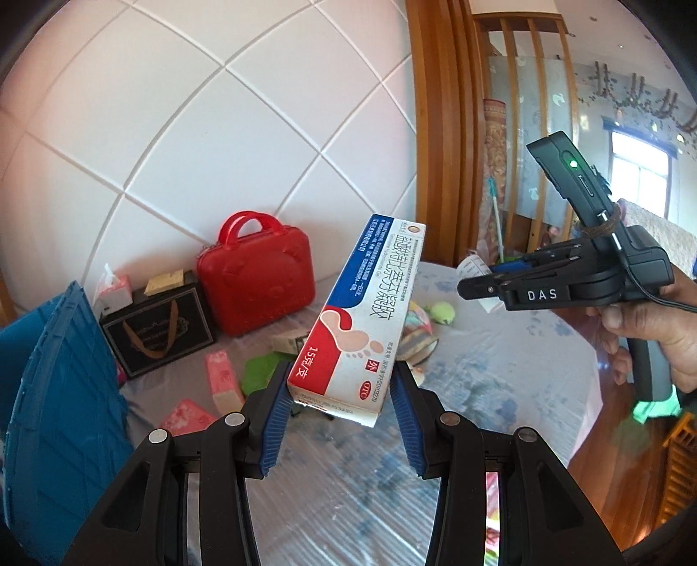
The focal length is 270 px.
(1) How much is the distance from the surface at (x=234, y=122) to the surface at (x=461, y=105) in inches? Just the number.
Solution: 38.2
(2) Of the two, the surface at (x=541, y=184) and the surface at (x=346, y=107), which is closest to the camera?
Solution: surface at (x=346, y=107)
(3) The surface at (x=378, y=313) vs the surface at (x=438, y=414): is the first one farther from the camera?
Solution: Yes.
(4) Is the surface at (x=234, y=122) at less than 9.3 inches from the camera?
Solution: No.
(5) Which is nearer to us in this shot, the surface at (x=461, y=105) or the surface at (x=305, y=107)?
Solution: surface at (x=305, y=107)
(6) Can you measure the surface at (x=438, y=414) to the surface at (x=305, y=107) in inches? Just the number.
Solution: 34.3
(7) What is the direct line distance between the surface at (x=378, y=313) and the surface at (x=541, y=184) in inches? Just the number.
Solution: 74.2
